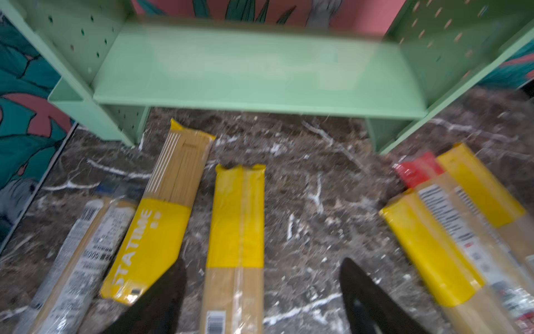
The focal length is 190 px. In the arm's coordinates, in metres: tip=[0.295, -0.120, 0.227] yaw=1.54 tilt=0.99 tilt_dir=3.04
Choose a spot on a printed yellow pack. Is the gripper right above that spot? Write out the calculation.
Printed yellow pack: at (153, 237)
Spot straight below the gripper: (245, 274)
Gap right in the picture ≈ -0.131 m
Gap up in the picture ≈ 0.044 m
Picture right, in the arm's axes = (cos(yaw), sin(yaw)) = (cos(1.54), sin(1.54)) = (0.031, 1.000)
Picture up, in the arm's axes = (-sin(yaw), cos(yaw)) = (-1.000, 0.031)
Move = gap right · picture right + gap up · picture up = -0.131 · (0.031, 1.000) + 0.044 · (-1.000, 0.031) = (-0.048, -0.130) m
Target = tip + move = (0.295, -0.120) + (-0.048, -0.130) = (0.247, -0.250) m
Distance to move = √((-0.048)² + (-0.130)²) = 0.139 m
Lined up (within 0.02 m)? 0.139 ≥ 0.02, so no
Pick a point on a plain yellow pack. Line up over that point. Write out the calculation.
Plain yellow pack: at (235, 220)
Spot straight below the gripper: (245, 274)
Gap right in the picture ≈ -0.017 m
Gap up in the picture ≈ 0.069 m
Picture right, in the arm's axes = (cos(yaw), sin(yaw)) = (cos(1.54), sin(1.54)) = (0.031, 1.000)
Picture up, in the arm's axes = (-sin(yaw), cos(yaw)) = (-1.000, 0.031)
Move = gap right · picture right + gap up · picture up = -0.017 · (0.031, 1.000) + 0.069 · (-1.000, 0.031) = (-0.070, -0.015) m
Target = tip + move = (0.295, -0.120) + (-0.070, -0.015) = (0.225, -0.135) m
Distance to move = √((-0.070)² + (-0.015)²) = 0.072 m
Lined up to begin with (within 0.02 m)? 0.072 ≥ 0.02, so no
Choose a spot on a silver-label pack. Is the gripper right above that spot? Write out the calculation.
Silver-label pack: at (78, 260)
Spot straight below the gripper: (245, 274)
Gap right in the picture ≈ -0.219 m
Gap up in the picture ≈ 0.015 m
Picture right, in the arm's axes = (cos(yaw), sin(yaw)) = (cos(1.54), sin(1.54)) = (0.031, 1.000)
Picture up, in the arm's axes = (-sin(yaw), cos(yaw)) = (-1.000, 0.031)
Move = gap right · picture right + gap up · picture up = -0.219 · (0.031, 1.000) + 0.015 · (-1.000, 0.031) = (-0.022, -0.219) m
Target = tip + move = (0.295, -0.120) + (-0.022, -0.219) = (0.273, -0.339) m
Distance to move = √((-0.022)² + (-0.219)²) = 0.220 m
Lined up (within 0.02 m)? 0.220 ≥ 0.02, so no
